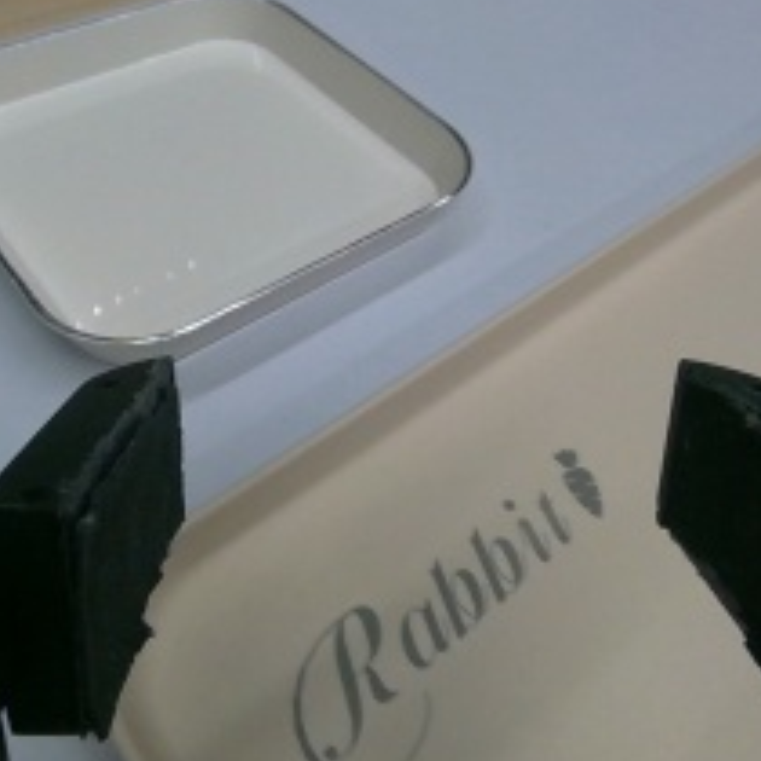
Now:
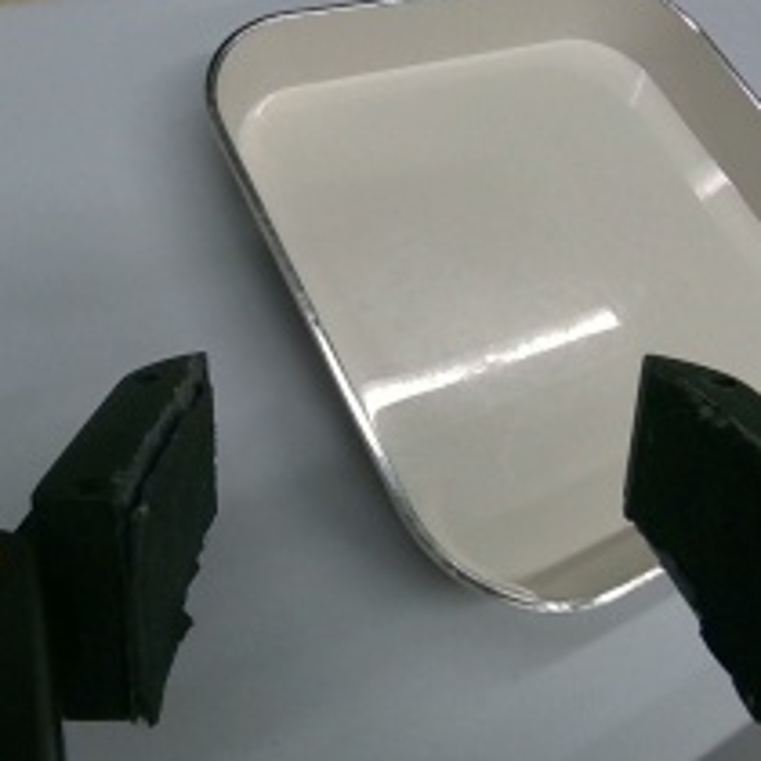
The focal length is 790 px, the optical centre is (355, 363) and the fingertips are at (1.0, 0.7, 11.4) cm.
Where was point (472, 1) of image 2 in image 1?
[115, 27]
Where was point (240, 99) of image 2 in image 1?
out of view
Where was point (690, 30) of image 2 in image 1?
[278, 10]
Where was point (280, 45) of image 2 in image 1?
out of view
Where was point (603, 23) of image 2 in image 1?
[222, 24]
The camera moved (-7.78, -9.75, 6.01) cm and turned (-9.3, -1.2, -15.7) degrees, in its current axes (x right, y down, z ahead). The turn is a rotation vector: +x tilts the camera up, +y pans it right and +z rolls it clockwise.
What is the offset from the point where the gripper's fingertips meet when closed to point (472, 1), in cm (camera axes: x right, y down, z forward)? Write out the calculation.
Match in image 1: (115, 27)
Lens distortion: small
Corrected for the turn = (115, 27) rotated by (9.3, 1.2, 15.7) degrees = (238, -191)
Disparity in x = 238 - 472 = -234 px
Pixels from centre = 238 - 355 = -117 px
Depth = (focal length * move right - pixels from centre * move ahead) / disparity = (790 * (-7.78) - (-117) * 6.01) / (-234) = (-6146.2 - (-703.17)) / (-234) = -5443.03 / (-234) = 23.3 cm
Right of the camera = (x - centre x) * depth / focal length = (472 - 355) * 23.3 / 790 = 3.5 cm
Down from the camera = (y - centre y) * depth / focal length = (1 - 363) * 23.3 / 790 = -10.7 cm
From the fingertips = (right, down, depth) - fingertips = (3.5, -10.7, 23.3) - (1.0, 0.7, 11.4) = (2.5, -11.4, 11.9) cm
Would closing now pinch that exact spot? no
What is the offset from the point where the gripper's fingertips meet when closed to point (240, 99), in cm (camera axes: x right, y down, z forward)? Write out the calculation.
Match in image 1: out of view, so can't triangulate
Depth by eye ~ 20.3 cm
Right of the camera = (x - centre x) * depth / focal length = (240 - 355) * 20.3 / 790 = -3.0 cm
Down from the camera = (y - centre y) * depth / focal length = (99 - 363) * 20.3 / 790 = -6.8 cm
From the fingertips = (right, down, depth) - fingertips = (-3.0, -6.8, 20.3) - (1.0, 0.7, 11.4) = (-4.0, -7.5, 8.9) cm
Would closing now pinch that exact spot? no
